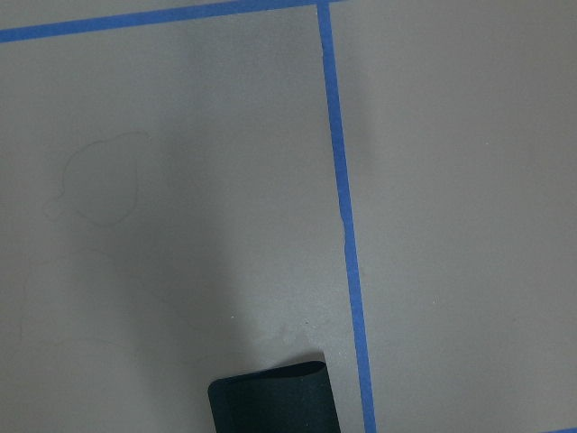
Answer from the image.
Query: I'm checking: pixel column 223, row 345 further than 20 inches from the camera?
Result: no
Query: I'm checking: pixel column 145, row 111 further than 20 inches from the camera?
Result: no
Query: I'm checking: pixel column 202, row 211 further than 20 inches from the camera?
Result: no
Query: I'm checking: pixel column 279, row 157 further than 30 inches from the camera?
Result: no
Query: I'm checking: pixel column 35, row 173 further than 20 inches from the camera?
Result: no
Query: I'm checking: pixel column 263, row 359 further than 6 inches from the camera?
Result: yes
